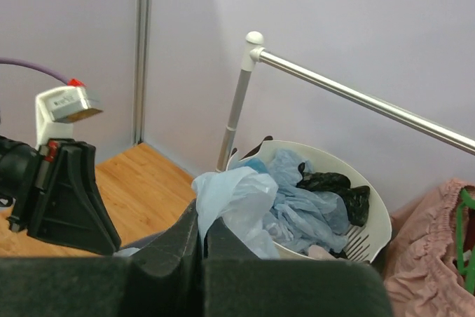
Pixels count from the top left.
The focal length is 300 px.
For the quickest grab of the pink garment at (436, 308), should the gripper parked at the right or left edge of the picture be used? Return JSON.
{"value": "right"}
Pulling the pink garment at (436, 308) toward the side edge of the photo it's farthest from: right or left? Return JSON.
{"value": "left"}
